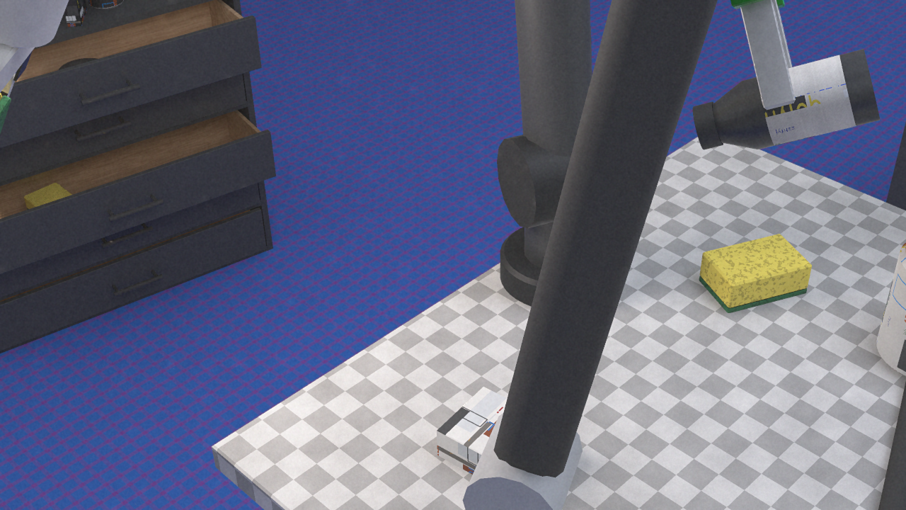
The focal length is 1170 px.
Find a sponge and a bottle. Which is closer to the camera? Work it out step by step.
Sponge: at (754, 273), depth: about 114.5 cm
Bottle: at (811, 113), depth: about 73.9 cm
Comparison: 73.9 < 114.5
Answer: bottle
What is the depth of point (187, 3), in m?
2.263
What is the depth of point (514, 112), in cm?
317.5
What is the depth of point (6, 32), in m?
0.747
